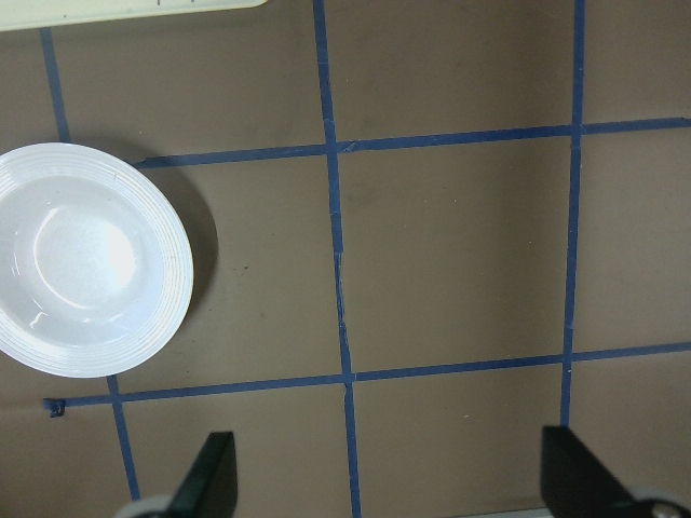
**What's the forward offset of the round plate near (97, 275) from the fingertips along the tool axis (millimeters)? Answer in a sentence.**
The along-axis distance from the fingertips to the round plate near (97, 275) works out to 329 mm.

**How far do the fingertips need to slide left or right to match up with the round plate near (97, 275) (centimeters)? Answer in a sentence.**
The sideways correction needed to align the end effector with the round plate near (97, 275) is 25.6 cm to the left.

